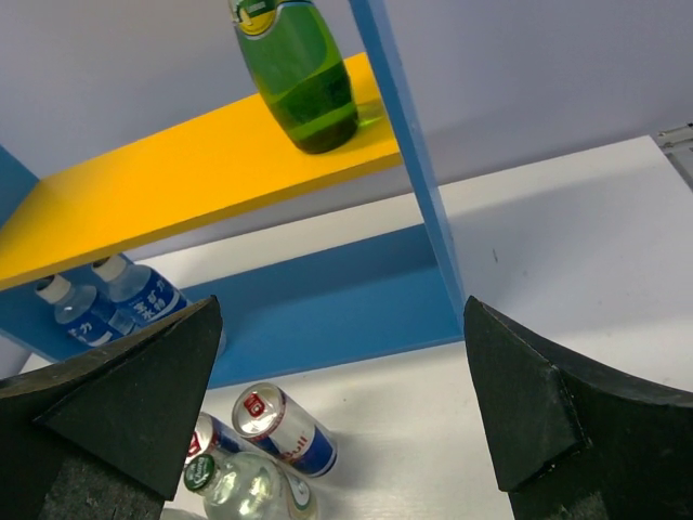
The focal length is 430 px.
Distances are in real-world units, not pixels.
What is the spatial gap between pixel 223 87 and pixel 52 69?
239 mm

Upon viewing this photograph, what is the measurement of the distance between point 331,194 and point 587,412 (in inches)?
26.11

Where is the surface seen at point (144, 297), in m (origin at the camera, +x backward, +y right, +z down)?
(-0.499, -0.248, 0.047)

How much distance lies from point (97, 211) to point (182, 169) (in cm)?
10.0

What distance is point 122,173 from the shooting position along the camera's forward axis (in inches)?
18.68

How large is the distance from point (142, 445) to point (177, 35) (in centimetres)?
59.3

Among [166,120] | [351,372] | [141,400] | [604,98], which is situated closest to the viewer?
[141,400]

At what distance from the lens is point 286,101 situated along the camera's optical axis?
1.030 ft

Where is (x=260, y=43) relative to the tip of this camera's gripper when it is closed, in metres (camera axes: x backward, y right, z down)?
(-0.135, -0.058, -0.162)

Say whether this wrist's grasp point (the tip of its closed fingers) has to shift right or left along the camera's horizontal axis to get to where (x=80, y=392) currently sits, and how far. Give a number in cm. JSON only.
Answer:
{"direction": "left", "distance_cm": 4.4}

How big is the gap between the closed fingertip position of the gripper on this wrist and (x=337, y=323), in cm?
42.7

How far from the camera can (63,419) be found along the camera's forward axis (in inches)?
2.83

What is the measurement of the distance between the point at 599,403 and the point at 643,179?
2.013 feet

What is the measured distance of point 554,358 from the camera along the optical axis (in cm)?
9.2

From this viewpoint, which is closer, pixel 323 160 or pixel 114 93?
pixel 323 160

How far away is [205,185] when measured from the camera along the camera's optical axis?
1.271 ft

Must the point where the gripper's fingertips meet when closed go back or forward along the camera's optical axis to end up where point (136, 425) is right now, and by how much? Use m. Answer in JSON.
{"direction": "back", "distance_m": 0.054}

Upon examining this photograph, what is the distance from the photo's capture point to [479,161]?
0.67 m

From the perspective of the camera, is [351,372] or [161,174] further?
[351,372]

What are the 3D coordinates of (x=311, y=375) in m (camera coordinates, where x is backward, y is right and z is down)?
(-0.544, -0.056, 0.150)

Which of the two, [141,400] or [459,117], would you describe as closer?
[141,400]

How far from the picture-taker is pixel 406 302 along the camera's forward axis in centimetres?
55.2

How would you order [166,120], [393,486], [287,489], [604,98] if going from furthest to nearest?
[166,120] → [604,98] → [393,486] → [287,489]

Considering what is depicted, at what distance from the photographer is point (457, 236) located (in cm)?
60.7

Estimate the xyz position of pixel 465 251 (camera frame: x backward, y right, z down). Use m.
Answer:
(-0.585, 0.151, -0.008)

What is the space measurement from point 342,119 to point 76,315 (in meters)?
0.41

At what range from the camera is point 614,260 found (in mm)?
498
